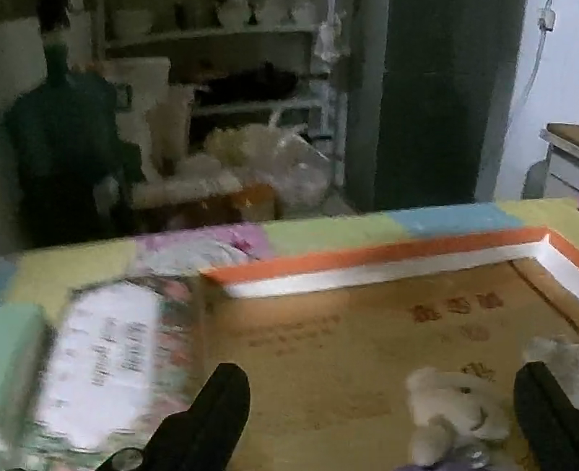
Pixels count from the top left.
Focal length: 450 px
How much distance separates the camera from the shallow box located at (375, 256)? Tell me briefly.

About 1.1 ft from the camera.

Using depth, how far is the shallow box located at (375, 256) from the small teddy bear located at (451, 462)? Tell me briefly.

0.6 ft

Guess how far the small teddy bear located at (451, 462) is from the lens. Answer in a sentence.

It's roughly 0.5 ft from the lens.

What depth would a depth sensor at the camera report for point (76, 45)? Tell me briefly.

About 4.5 ft.

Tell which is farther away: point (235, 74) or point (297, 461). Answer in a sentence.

It would be point (235, 74).

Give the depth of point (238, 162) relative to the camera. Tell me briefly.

3.9 ft from the camera.

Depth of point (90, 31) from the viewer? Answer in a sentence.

I'd say 5.1 ft.

